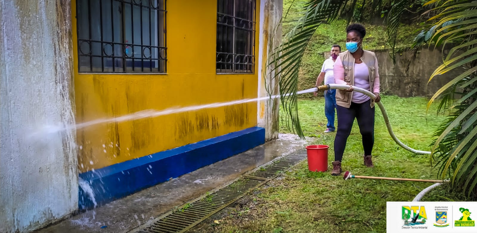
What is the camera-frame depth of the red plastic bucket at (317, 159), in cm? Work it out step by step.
Opposite edges: (317, 144), (317, 171)
Real size across the line of sight ≈ 34.0 cm
Apparent size = 171 - 144 = 27 px
Focal length ≈ 370 px
Distance = focal length * real size / apparent size = 370 * 34.0 / 27 = 465.9 cm
